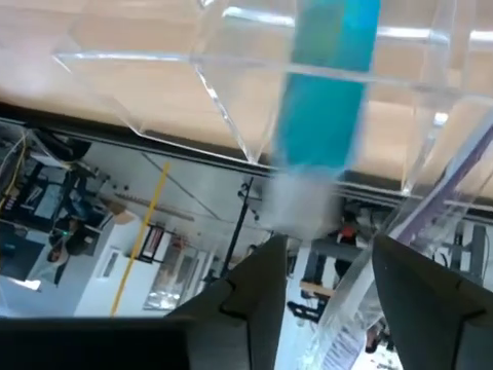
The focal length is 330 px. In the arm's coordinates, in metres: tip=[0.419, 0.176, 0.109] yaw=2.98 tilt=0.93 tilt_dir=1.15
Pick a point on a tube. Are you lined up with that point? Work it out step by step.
Tube: pixel (328, 93)
Where the gripper would land if lowered vertically: (357, 151)
Error right in the picture ≈ -0.017 m
Error up in the picture ≈ 0.005 m
Picture right, in the arm's axes = (cos(yaw), sin(yaw)) = (cos(2.98), sin(2.98)) = (-0.987, 0.161)
Picture up, in the arm's axes = (-sin(yaw), cos(yaw)) = (-0.161, -0.987)
Move = error right × picture right + error up × picture up = -0.017 × (-0.987, 0.161) + 0.005 × (-0.161, -0.987) = (0.016, -0.008) m
Goal = tip + move = (0.419, 0.176) + (0.016, -0.008) = (0.435, 0.168) m
Distance to move = √(0.016² + (-0.008)²) = 0.018 m
Lined up (within 0.02 m)? 0.018 < 0.02, so yes
